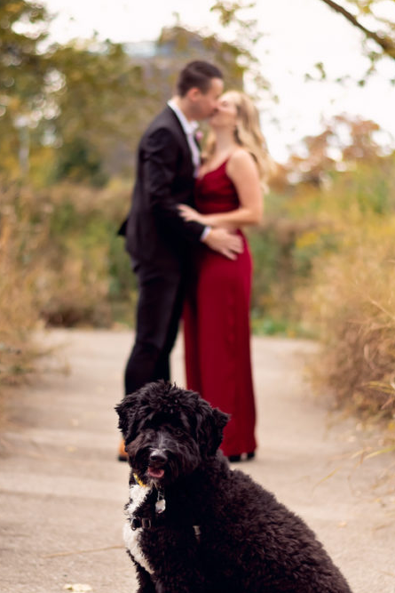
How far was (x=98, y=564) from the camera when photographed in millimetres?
4793

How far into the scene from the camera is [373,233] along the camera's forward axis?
32.5 feet

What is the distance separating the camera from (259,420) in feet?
28.1

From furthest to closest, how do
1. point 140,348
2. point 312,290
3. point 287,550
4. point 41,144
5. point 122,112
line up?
point 41,144 > point 122,112 > point 312,290 > point 140,348 > point 287,550

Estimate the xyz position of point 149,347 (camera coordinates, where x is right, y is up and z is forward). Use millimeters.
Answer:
(-316, -333, 6662)

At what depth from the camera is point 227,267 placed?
6.68 metres

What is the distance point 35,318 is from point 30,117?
60.6 ft

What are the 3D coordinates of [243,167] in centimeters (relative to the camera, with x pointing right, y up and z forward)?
(30, 84, 661)

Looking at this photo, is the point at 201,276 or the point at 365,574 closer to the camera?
the point at 365,574

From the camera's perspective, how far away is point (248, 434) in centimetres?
681

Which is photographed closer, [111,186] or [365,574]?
[365,574]

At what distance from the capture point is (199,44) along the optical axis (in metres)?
15.7

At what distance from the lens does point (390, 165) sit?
55.4ft

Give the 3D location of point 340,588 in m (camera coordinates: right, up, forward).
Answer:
(0.46, -0.94, 3.24)

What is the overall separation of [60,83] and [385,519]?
1417 cm

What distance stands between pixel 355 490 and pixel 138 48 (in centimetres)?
3548

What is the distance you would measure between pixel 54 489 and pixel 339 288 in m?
3.81

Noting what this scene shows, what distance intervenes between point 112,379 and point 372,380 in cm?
340

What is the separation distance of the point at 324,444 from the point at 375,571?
9.48ft

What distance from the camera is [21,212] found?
1339 centimetres

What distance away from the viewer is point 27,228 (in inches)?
517

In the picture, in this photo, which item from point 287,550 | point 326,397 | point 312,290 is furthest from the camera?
point 312,290
